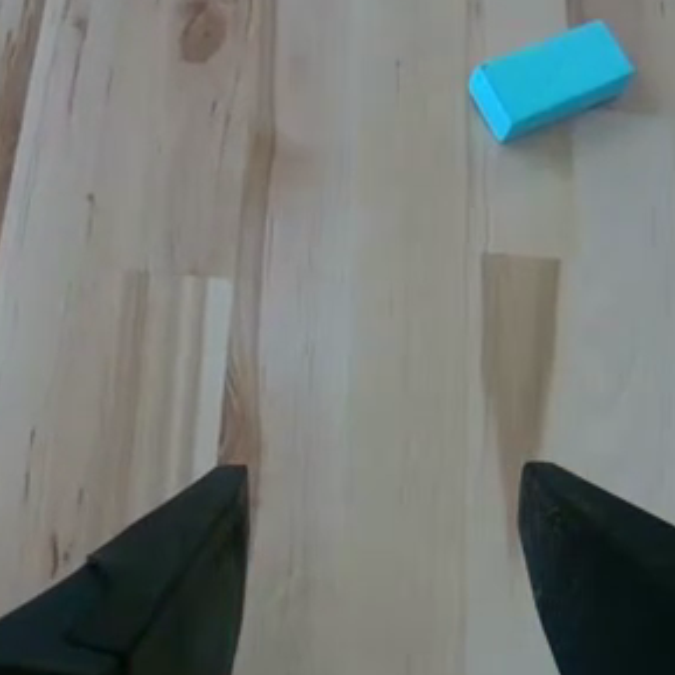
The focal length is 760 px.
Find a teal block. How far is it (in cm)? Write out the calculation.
Location: (545, 82)
Edge pixels: (479, 108), (620, 51)
Apparent span = √((620 − 479)² + (108 − 51)²) = 152 px
Actual span ≈ 6.4 cm
Depth = focal length × actual span / apparent span = 760 × 6.4 / 152 = 32.0 cm
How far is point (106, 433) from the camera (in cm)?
26.6
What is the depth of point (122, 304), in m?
0.279
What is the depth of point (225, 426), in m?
0.270
